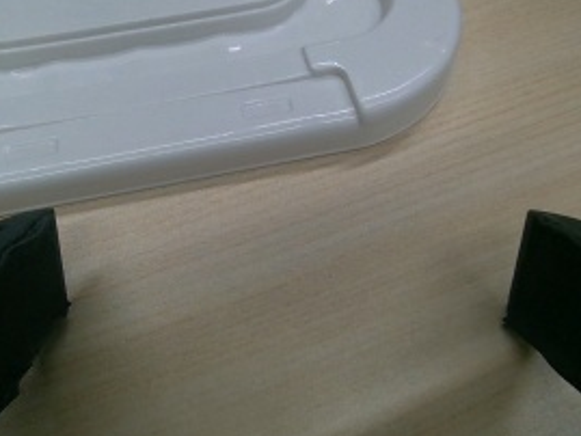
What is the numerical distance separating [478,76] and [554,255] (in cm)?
7.0

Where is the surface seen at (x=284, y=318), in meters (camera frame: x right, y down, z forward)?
(-0.002, 0.021, 0.098)

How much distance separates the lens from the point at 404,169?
0.12 metres

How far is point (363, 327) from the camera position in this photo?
0.10 m

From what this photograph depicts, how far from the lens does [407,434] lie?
0.09 metres

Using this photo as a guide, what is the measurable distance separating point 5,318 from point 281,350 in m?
0.05

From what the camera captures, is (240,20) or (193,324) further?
(240,20)

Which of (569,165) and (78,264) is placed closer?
(78,264)

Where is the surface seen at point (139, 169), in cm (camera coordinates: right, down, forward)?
(-3.4, -1.1, 10.1)

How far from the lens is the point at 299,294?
3.96 inches

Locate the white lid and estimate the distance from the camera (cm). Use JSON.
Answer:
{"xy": [109, 85], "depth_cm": 11.0}

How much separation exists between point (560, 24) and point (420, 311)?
0.10 meters

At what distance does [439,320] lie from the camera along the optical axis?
0.10m

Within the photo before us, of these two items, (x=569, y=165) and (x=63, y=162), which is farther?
(x=569, y=165)

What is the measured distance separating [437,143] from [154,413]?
89 mm

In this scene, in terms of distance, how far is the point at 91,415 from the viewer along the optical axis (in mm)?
87

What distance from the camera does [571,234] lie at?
7.3 cm

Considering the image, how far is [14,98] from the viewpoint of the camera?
10.4 centimetres
